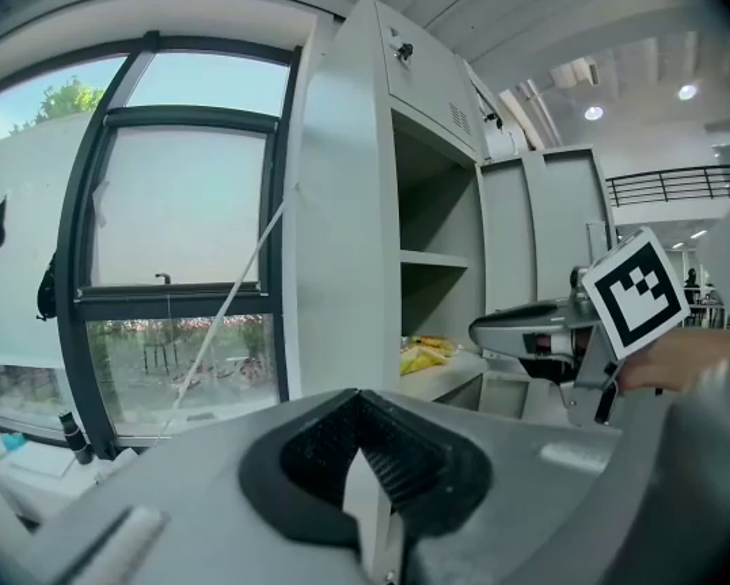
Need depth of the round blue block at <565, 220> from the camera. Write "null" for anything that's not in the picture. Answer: null
bag visible? Answer: yes
Point to any locker, then give the depth in m. Write "null" for anything that's not in the picture. Answer: <342, 211>, 0.311 metres
i need the depth for the spot at pixel <367, 319> Answer: about 0.262 metres
Relative to the camera, is the spot at pixel <223, 151> nearer than the spot at pixel <376, 129>? Answer: no
